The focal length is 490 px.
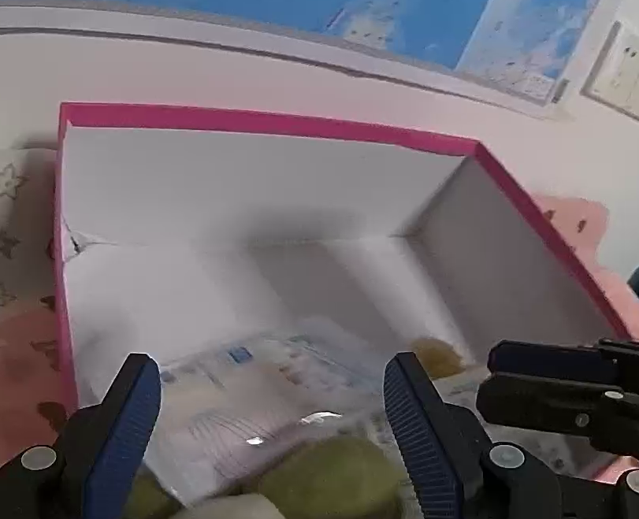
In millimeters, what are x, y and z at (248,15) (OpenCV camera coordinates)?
(-40, -145, 261)

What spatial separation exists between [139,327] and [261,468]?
0.364 feet

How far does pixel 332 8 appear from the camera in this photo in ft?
0.906

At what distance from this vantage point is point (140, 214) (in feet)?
0.913

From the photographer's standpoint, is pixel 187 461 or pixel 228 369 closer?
pixel 187 461

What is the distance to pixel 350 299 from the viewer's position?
33.8cm

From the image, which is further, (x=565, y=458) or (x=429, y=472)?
(x=565, y=458)

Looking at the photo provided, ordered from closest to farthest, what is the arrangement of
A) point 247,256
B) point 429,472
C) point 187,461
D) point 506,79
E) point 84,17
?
1. point 429,472
2. point 187,461
3. point 84,17
4. point 247,256
5. point 506,79

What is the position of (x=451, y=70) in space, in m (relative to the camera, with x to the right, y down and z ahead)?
(0.105, -0.144, 0.347)

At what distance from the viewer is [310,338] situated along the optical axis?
284 mm

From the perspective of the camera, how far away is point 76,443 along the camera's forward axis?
77 mm

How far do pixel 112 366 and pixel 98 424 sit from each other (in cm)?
16.6

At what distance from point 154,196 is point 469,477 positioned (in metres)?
0.245

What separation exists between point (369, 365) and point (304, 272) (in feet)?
0.307

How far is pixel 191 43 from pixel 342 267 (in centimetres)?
18.8

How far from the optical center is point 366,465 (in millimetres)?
193

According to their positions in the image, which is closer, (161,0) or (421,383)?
(421,383)

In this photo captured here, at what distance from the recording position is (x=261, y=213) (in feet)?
1.045

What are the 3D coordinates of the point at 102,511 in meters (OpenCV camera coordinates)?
(-0.036, 0.043, 0.068)

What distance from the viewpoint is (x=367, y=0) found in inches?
11.02

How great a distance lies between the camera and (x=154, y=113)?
0.232 metres

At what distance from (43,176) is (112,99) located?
63mm

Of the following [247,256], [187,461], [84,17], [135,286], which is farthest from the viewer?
[247,256]
